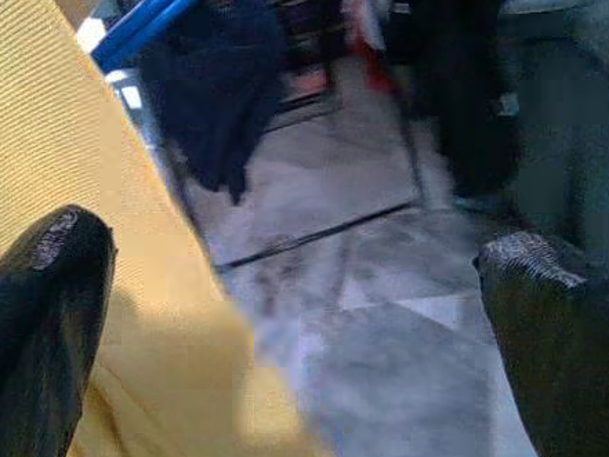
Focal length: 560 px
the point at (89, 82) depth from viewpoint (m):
0.120
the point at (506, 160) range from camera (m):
0.836
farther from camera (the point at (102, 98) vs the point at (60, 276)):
point at (102, 98)
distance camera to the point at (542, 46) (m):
0.935
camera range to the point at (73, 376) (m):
0.079
